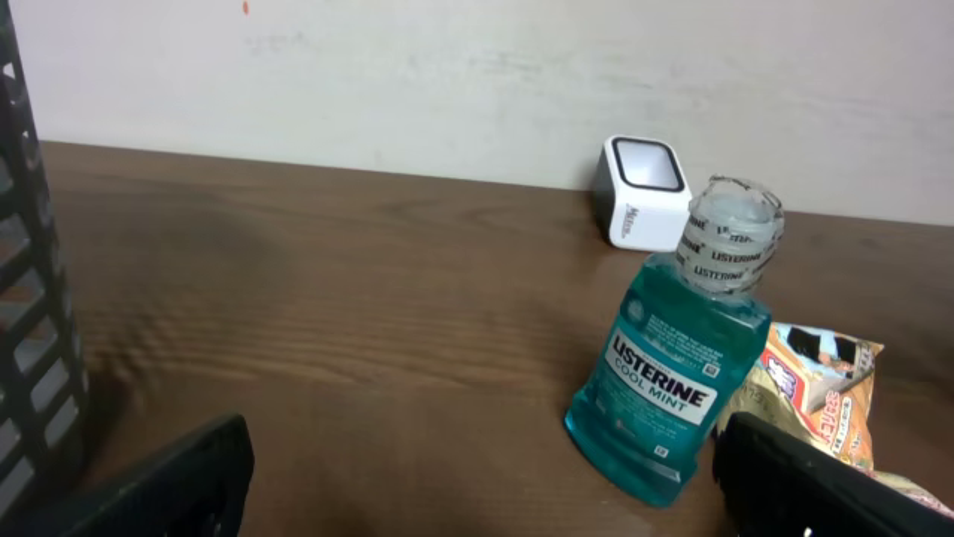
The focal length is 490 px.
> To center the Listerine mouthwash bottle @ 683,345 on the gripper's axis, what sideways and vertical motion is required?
93 mm to the right and 56 mm down
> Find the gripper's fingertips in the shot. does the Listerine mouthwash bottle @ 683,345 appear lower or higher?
higher
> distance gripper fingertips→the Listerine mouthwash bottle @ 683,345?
approx 157 mm
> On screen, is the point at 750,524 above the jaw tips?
no
